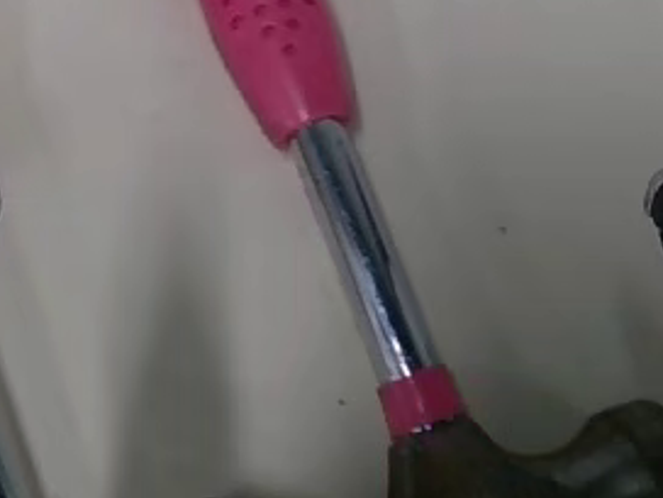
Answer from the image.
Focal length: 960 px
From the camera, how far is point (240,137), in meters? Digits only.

0.163

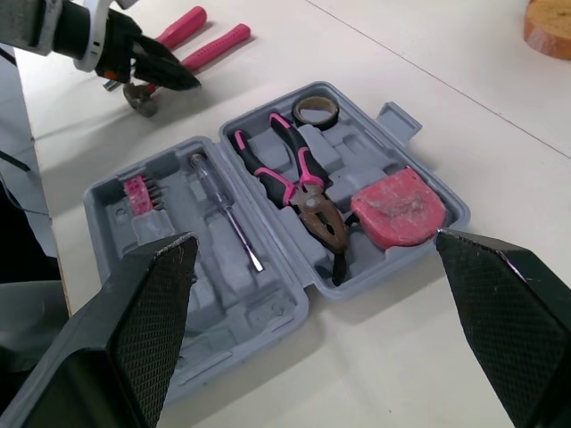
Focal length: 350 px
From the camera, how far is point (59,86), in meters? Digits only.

0.446

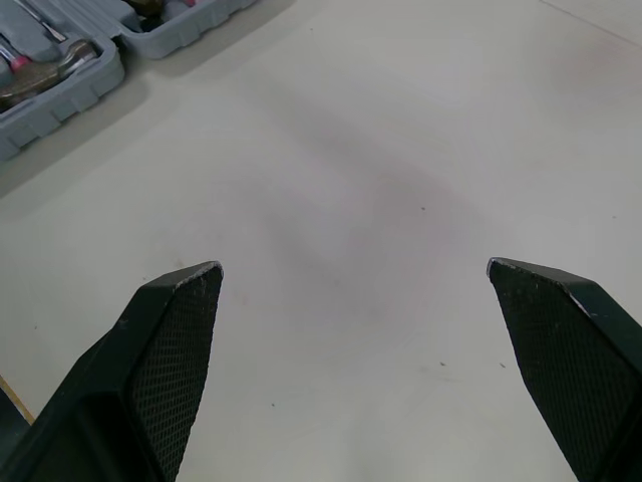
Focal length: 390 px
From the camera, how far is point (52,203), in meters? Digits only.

0.207

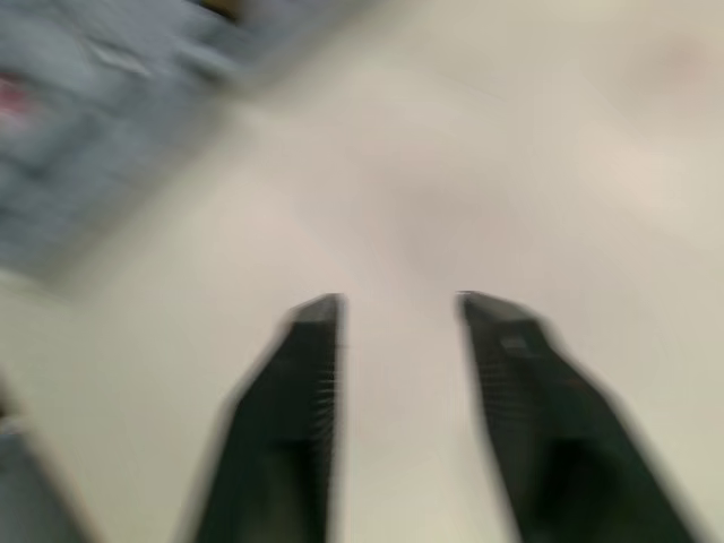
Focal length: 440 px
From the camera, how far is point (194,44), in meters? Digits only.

0.206

